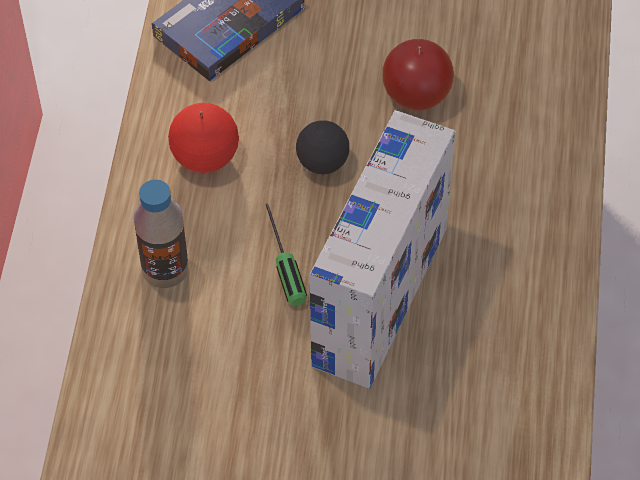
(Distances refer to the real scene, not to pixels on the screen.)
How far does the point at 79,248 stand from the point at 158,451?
3.865 ft

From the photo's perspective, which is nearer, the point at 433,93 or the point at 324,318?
the point at 324,318

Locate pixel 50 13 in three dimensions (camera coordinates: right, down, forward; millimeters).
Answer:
(-464, -390, 3201)

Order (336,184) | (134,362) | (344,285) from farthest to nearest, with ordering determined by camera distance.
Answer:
1. (336,184)
2. (134,362)
3. (344,285)

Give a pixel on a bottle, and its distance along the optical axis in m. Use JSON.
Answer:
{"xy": [160, 236], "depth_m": 1.815}

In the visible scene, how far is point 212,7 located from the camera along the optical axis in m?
2.071

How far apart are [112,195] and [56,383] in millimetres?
895

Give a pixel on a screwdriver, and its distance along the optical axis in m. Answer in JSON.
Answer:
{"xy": [289, 272], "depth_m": 1.879}

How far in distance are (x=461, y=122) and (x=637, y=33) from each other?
124.4 centimetres

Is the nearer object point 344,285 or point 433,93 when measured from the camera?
point 344,285

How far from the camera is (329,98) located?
2.028 meters

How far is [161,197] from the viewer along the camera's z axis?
1.790 meters

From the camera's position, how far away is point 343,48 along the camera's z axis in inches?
81.39

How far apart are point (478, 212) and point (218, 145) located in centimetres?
28.0

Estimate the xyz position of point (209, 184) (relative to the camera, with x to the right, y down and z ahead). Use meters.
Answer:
(-0.117, -0.059, 1.965)

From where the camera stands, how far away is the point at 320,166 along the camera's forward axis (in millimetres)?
1937

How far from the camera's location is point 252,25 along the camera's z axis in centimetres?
205.6

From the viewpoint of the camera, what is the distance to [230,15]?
6.771 feet

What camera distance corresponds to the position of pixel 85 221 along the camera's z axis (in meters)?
2.959
